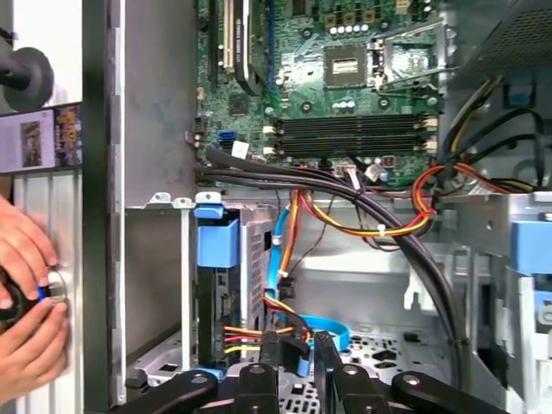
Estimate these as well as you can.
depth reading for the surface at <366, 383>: 99 mm
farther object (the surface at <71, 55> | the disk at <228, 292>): the surface at <71, 55>
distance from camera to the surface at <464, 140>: 312 mm
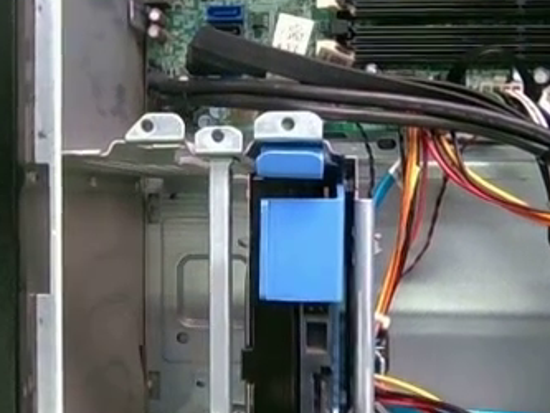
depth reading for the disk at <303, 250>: 167 mm
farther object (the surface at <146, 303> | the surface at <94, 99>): the surface at <146, 303>
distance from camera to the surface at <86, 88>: 250 mm
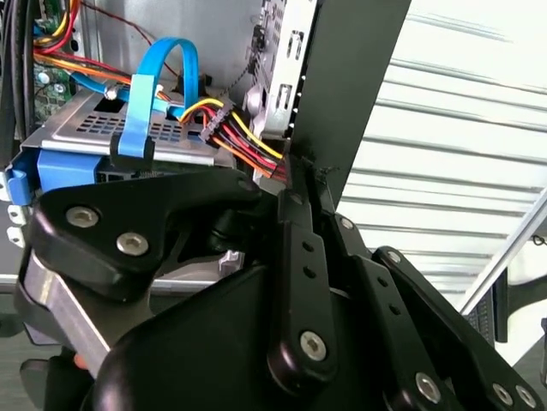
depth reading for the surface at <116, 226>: 74 mm
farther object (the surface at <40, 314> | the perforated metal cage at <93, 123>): the perforated metal cage at <93, 123>
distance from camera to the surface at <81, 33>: 264 mm
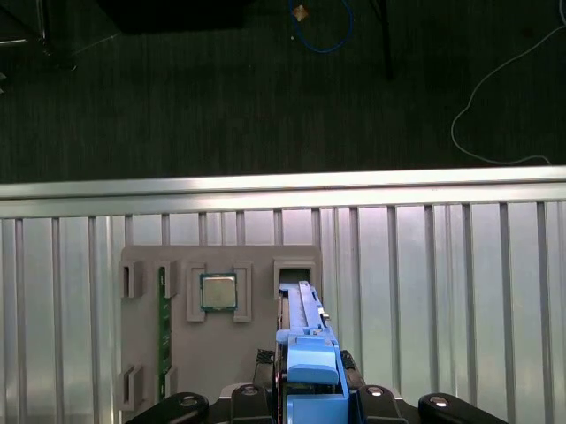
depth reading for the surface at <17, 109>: 1192 mm
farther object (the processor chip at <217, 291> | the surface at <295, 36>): the surface at <295, 36>
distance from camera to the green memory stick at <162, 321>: 340 mm
